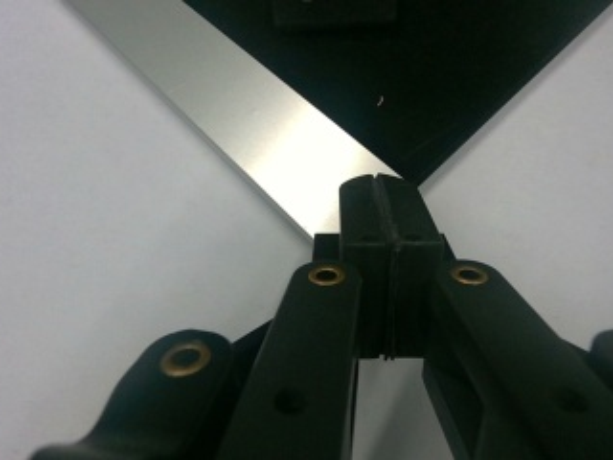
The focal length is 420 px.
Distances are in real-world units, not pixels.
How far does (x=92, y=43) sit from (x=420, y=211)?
0.14 meters

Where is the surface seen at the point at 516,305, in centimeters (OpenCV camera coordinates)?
(3.4, 1.2, 6.4)

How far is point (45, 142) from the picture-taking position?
14.2cm

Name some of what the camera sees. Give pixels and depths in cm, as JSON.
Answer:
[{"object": "silver strip", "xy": [267, 123], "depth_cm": 12.1}]

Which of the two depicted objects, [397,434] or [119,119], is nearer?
[397,434]

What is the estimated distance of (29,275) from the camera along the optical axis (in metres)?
0.12

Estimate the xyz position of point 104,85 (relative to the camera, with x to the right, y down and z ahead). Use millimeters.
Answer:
(-69, -50, 149)

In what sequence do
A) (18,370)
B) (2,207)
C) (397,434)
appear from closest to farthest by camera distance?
(397,434) < (18,370) < (2,207)

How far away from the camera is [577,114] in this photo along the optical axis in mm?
115

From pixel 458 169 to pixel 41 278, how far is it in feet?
0.39

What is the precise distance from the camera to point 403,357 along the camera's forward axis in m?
0.08

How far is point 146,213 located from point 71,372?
0.04m

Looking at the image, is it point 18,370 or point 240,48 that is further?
point 240,48

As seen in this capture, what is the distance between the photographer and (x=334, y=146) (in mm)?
112

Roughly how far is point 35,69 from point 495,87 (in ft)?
0.52

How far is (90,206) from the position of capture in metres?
0.13

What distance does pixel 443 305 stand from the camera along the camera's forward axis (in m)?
0.07

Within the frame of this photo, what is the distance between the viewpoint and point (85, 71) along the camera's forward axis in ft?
0.50
